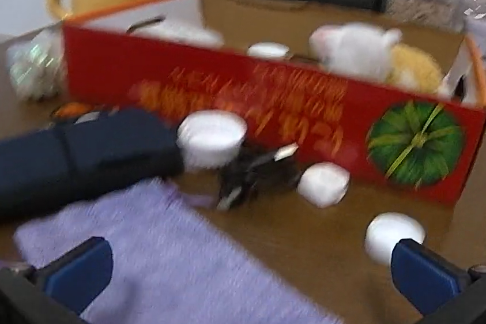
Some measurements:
Query: When the red box at x=417, y=143 is dragged toward the photo's centre, which side of it leads, left or right?
Result: left
Query: Picture a shutter sliding down over the image from the top. Which gets covered first: the plush toy at x=353, y=50 or the smaller white cap at x=324, y=183?
Result: the plush toy
Query: Would nudging the camera rightward bring the red box at x=417, y=143 closer to the middle of the view?
Result: yes
